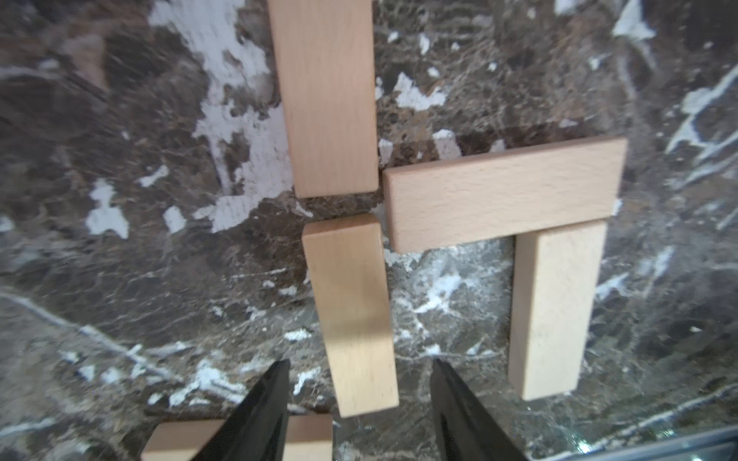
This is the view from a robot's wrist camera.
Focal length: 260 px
For this image, determine the depth of the building blocks at (x=499, y=195). Use millimeters.
94
Tell me the sideways distance I'd have to cover to line up with the building blocks at (x=499, y=195). Use millimeters. Count left as positive.
-51
In the hand cam, gripper up or down to aim squarely at the building blocks at (x=499, y=195)?
up
